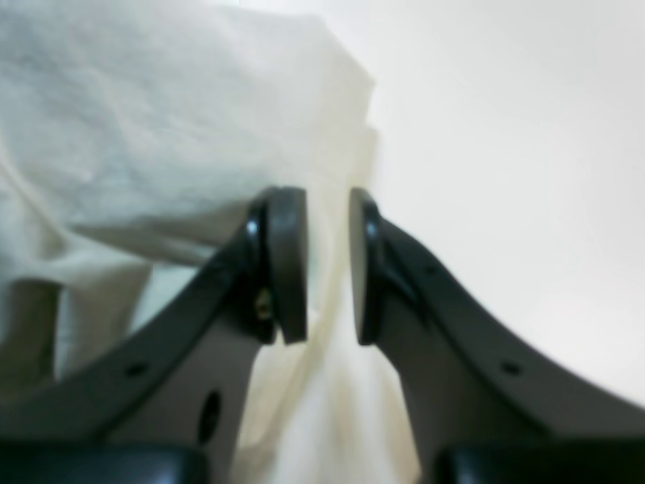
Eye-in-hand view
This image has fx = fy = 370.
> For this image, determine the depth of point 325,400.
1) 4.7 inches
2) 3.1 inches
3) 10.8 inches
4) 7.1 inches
4
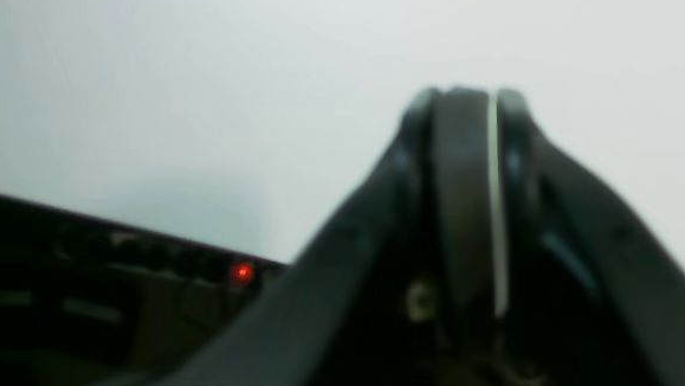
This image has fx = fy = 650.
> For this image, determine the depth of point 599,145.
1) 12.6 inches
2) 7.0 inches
2
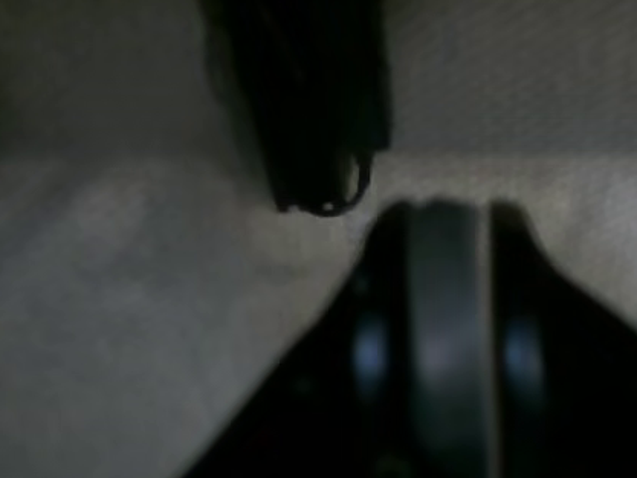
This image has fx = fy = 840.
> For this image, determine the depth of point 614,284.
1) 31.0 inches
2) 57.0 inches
1
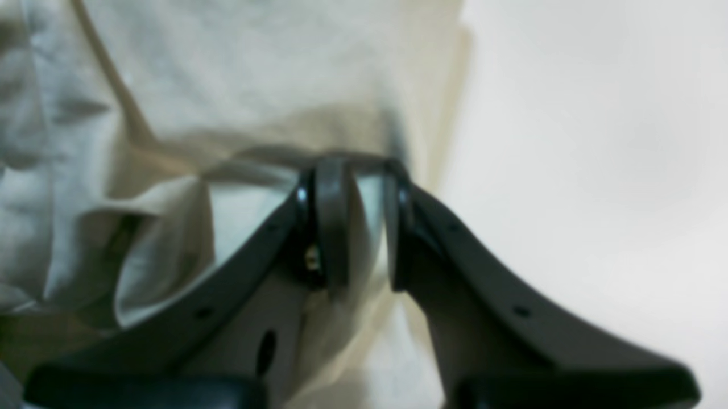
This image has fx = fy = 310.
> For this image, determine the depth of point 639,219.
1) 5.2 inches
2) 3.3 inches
1
